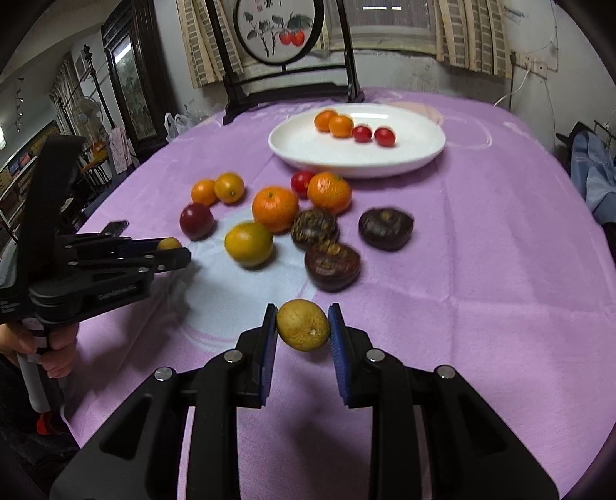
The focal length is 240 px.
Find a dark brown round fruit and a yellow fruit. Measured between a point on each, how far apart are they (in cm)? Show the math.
Dark brown round fruit: at (385, 228), depth ≈ 17.7 cm
Yellow fruit: at (302, 325), depth ≈ 9.9 cm
Offset across the image ≈ 8.1 cm
Depth offset = 17.7 - 9.9 = 7.8 cm
Distance = √(offset across the image² + depth offset²) = √(8.1² + 7.8²) = 11.2 cm
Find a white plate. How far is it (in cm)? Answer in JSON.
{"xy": [296, 141], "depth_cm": 34.7}
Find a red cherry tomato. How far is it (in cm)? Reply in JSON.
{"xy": [384, 136], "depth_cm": 28.3}
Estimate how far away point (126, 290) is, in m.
0.106
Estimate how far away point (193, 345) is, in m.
0.157
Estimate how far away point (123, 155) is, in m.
1.401
